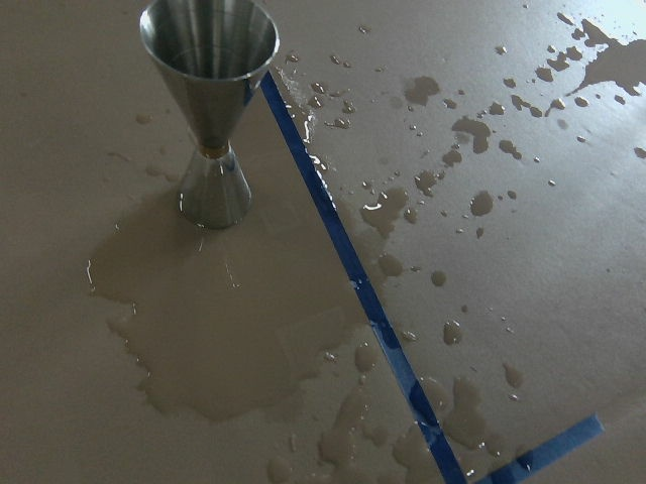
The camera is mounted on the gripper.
**Question:** How far is the point at column 247, row 358 from me, looking through this camera?
**Answer:** 23.5 cm.

**Question:** Say which is nearer to the lens: the point at column 178, row 121 or the point at column 529, row 133.
**Answer:** The point at column 178, row 121.

**Question:** Estimate how far the point at column 65, row 148 lies from the point at column 158, row 39 in the physical scene.
**Answer:** 12.6 cm.

**Question:** What's the distance from my viewpoint to the point at column 99, row 31?
**Answer:** 30.3 cm.

**Question:** depth from camera for the point at column 335, row 299
**Answer:** 25.7 cm.

**Question:** How far away from the viewer does the point at column 158, row 39 sit?
**Answer:** 17.2 cm.

